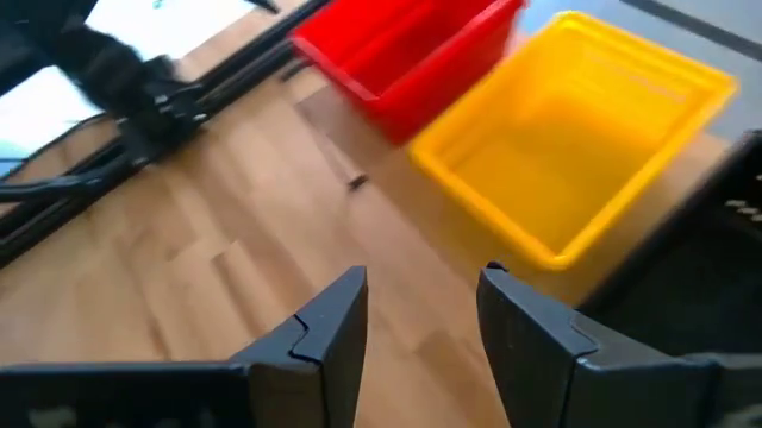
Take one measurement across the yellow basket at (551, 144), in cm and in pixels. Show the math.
Real size ~ 11.7 cm
Opposite edges: (508, 58), (646, 186)
Apparent size = sqrt((646 - 508)**2 + (186 - 58)**2) = 188 px
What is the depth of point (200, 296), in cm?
47.2
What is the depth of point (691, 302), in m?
0.228
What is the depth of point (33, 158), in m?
0.659
